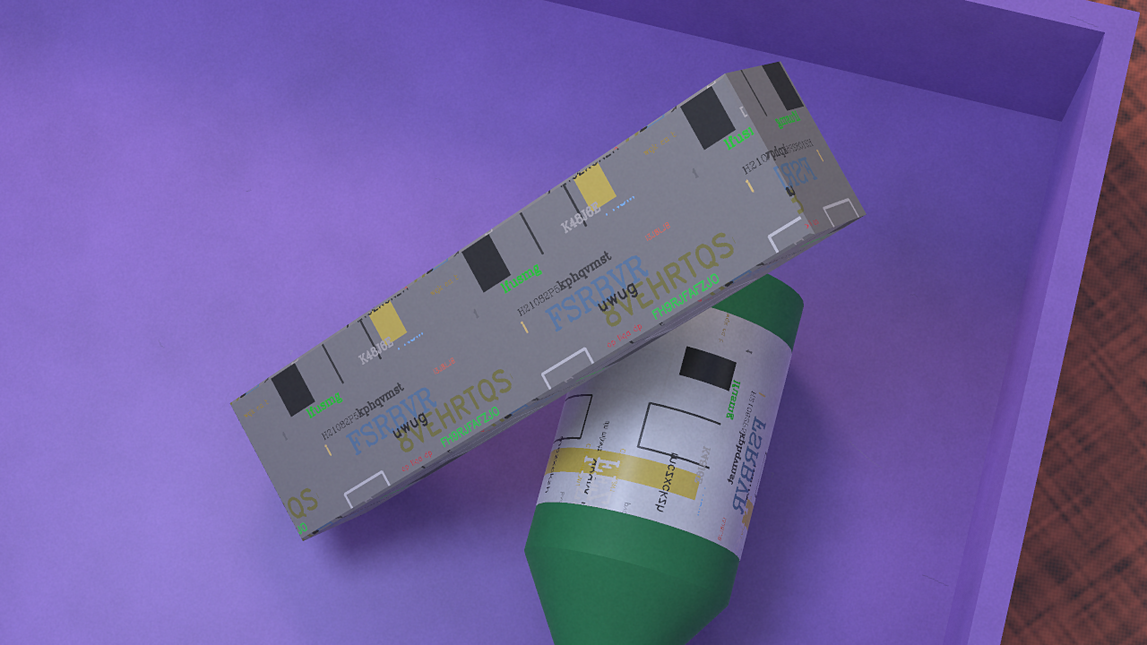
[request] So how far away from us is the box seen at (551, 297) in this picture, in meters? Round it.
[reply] 0.59 meters
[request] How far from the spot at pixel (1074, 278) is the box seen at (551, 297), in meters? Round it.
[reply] 0.14 meters
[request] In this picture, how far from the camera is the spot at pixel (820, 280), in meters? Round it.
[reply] 0.69 meters
